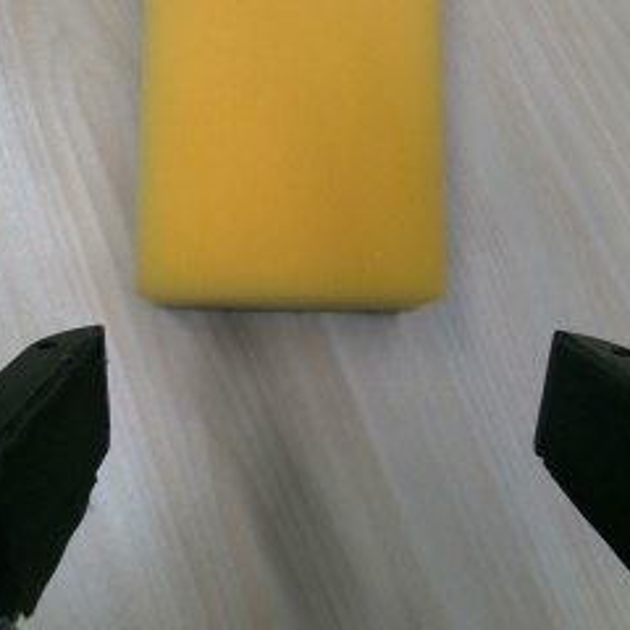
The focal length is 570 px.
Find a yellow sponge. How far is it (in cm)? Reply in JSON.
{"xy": [290, 219], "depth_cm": 12.4}
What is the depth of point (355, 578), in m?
0.157
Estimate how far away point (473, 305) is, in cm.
16.3
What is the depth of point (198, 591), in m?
0.155
